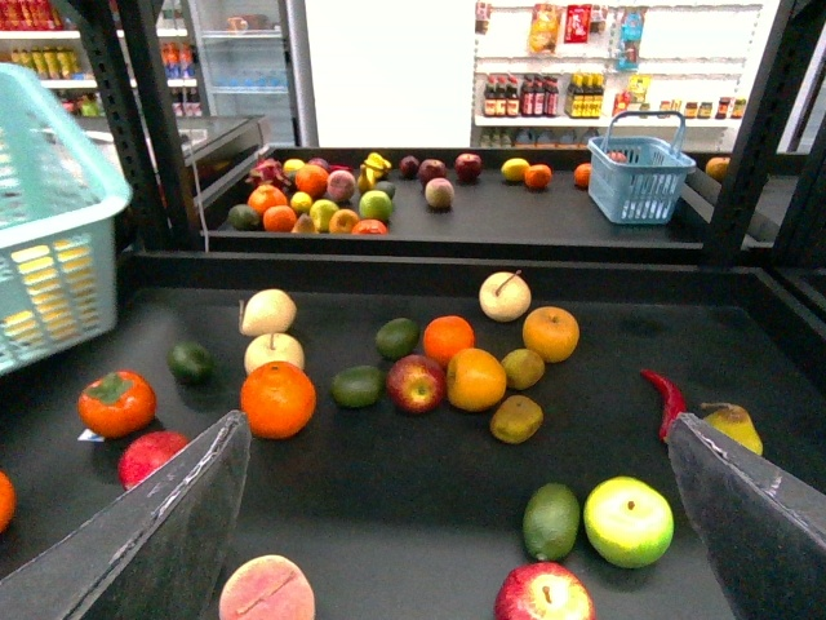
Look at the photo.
Moving straight along its axis, the tool tip reaches the level of the red apple after 7 inches.
To line up on the red apple, the camera view shows the gripper should go down.
To line the gripper up with the red apple, it needs to move 4 inches right.
